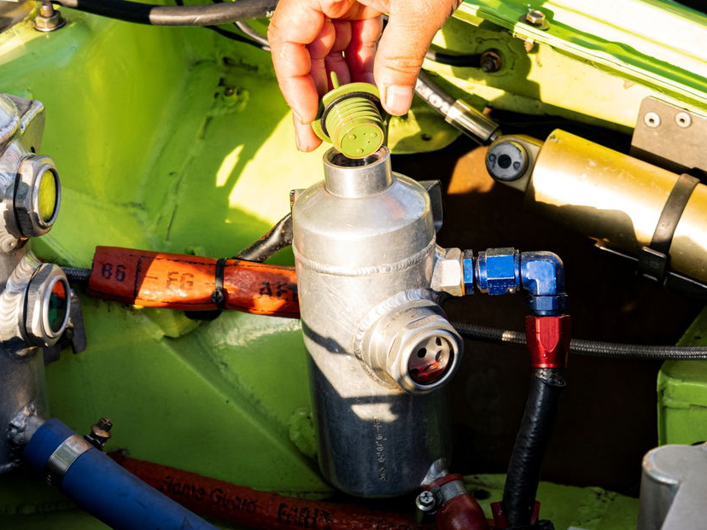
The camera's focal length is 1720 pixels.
Prompt: Between the black cable tie near (666, 230) and the brass cylinder near (639, 206), how far is it, in cm?
Response: 2.1cm

Prompt: What's the camera's distance to the brass cylinder near (639, 206)?
Options: 98.5cm | 180.7cm
Response: 98.5cm

